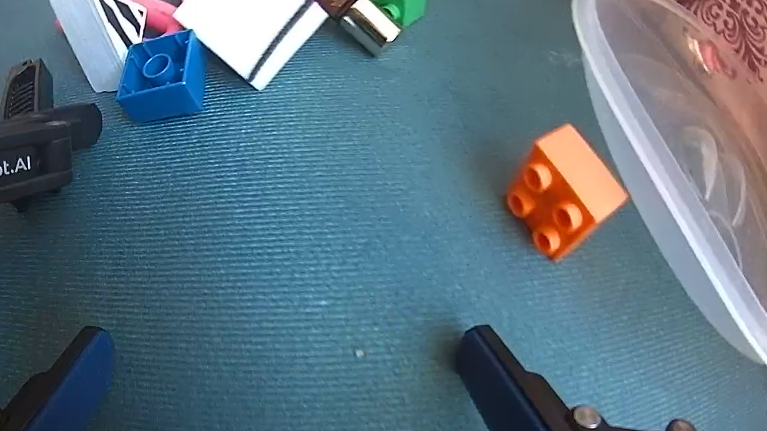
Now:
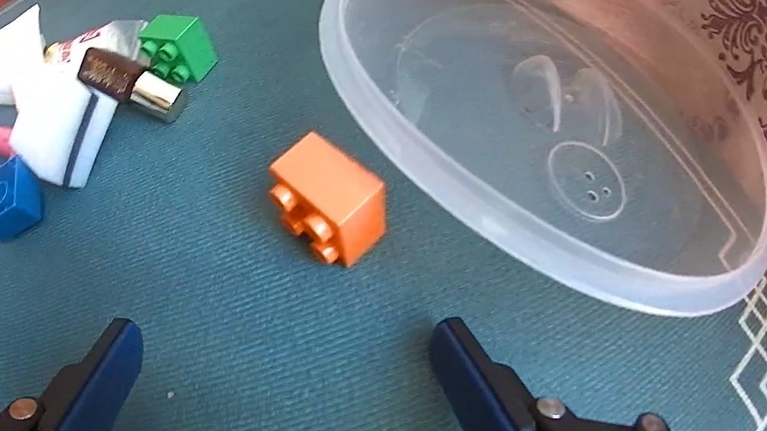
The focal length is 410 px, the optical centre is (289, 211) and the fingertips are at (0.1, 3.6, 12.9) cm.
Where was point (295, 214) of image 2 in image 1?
[541, 196]
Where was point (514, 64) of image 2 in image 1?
[681, 126]
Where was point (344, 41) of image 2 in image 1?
[606, 47]
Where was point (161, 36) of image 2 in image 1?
out of view
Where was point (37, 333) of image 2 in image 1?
[182, 242]
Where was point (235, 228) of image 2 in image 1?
[450, 189]
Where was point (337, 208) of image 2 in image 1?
[595, 203]
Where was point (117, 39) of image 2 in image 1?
out of view
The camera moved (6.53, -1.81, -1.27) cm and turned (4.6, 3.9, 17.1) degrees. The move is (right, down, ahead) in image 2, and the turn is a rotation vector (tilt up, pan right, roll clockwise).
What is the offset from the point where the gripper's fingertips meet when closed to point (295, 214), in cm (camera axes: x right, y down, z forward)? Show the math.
Same point in image 1: (541, 196)
Lens distortion: too large to triangulate
Estimated depth ≈ 13.0 cm
Right of the camera = (x - centre x) × depth / focal length = (295 - 289) × 13.0 / 410 = 0.2 cm
Down from the camera = (y - centre y) × depth / focal length = (214 - 211) × 13.0 / 410 = 0.1 cm
From the fingertips = (right, down, depth) - fingertips = (0.2, 0.1, 13.0) - (0.1, 3.6, 12.9) = (0.1, -3.5, 0.1) cm
Between the fingers? no
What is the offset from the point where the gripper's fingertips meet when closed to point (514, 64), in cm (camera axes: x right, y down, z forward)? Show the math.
Same point in image 1: (681, 126)
Lens distortion: too large to triangulate
Estimated depth ≈ 16.6 cm
Right of the camera ≈ 10.8 cm
Down from the camera ≈ -7.1 cm
From the fingertips = (right, down, depth) - fingertips = (10.8, -7.1, 16.6) - (0.1, 3.6, 12.9) = (10.7, -10.7, 3.7) cm
Between the fingers? no
